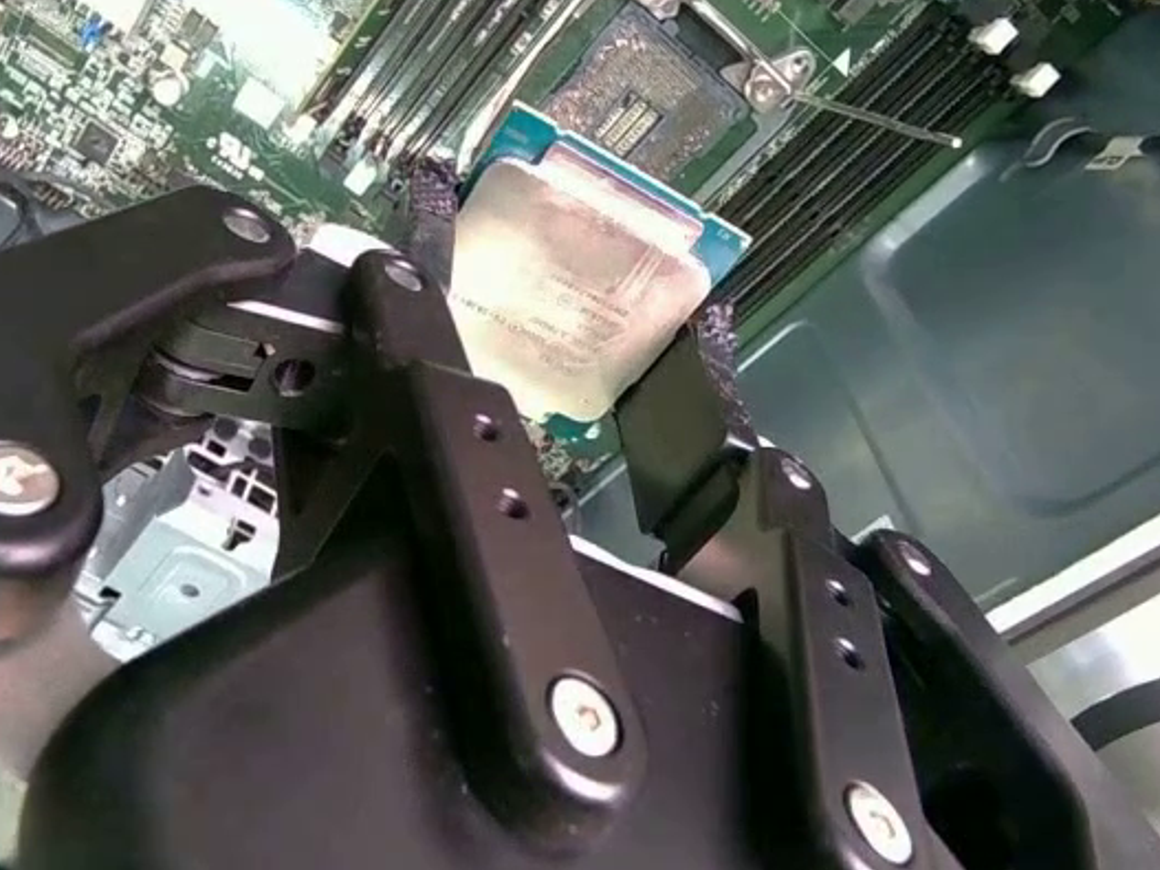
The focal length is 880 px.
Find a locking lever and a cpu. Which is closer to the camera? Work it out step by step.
Locking lever: at (877, 117), depth ≈ 26.9 cm
Cpu: at (599, 313), depth ≈ 14.6 cm
Depths: 14.6 < 26.9
Answer: cpu
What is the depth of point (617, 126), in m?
0.275
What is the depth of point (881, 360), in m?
0.262
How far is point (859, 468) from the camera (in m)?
0.245
